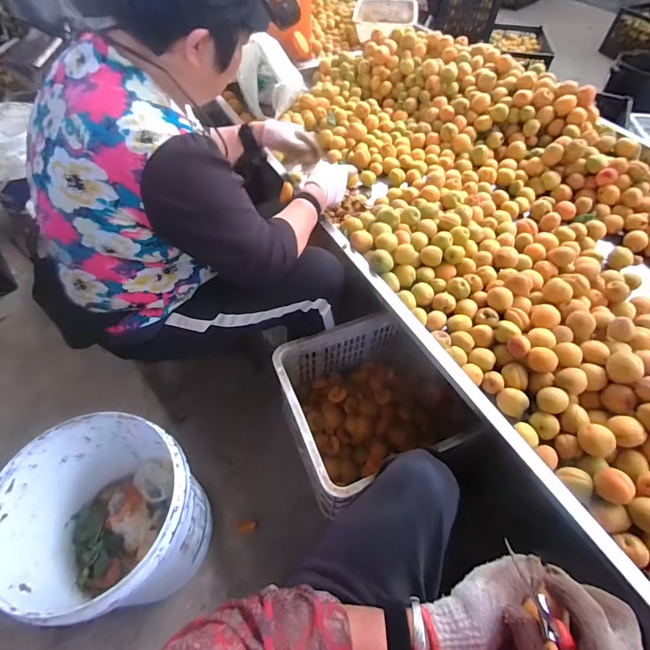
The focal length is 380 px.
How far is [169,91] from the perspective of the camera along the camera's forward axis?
0.599 meters

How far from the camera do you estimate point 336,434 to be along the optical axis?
0.955 metres

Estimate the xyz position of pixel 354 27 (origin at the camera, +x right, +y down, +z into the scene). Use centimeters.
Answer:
(13.2, -134.6, 172.3)

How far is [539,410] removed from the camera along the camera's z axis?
650 mm

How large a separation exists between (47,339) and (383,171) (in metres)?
1.136

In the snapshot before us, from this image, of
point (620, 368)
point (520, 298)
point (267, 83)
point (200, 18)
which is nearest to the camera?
point (200, 18)

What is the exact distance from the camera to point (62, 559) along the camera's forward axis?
750 mm

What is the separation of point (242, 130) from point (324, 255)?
426 mm

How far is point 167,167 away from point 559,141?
1048 mm

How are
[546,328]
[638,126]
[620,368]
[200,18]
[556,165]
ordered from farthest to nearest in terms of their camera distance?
[638,126]
[556,165]
[546,328]
[620,368]
[200,18]

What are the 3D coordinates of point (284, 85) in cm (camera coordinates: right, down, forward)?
(-12.1, -71.1, 112.9)

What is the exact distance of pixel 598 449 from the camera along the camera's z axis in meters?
0.582

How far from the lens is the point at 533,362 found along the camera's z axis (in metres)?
0.663

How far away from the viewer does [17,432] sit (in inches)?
40.44

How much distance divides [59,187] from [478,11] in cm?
256.6

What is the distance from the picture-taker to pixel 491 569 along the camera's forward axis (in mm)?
381

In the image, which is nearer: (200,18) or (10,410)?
(200,18)

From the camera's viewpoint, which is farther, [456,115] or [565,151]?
[456,115]

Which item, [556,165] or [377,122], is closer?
[556,165]

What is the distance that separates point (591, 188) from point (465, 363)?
0.725m

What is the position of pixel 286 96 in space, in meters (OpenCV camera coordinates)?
(-0.117, -0.698, 1.165)

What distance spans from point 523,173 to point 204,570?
1308mm

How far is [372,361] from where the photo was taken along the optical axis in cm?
109.2
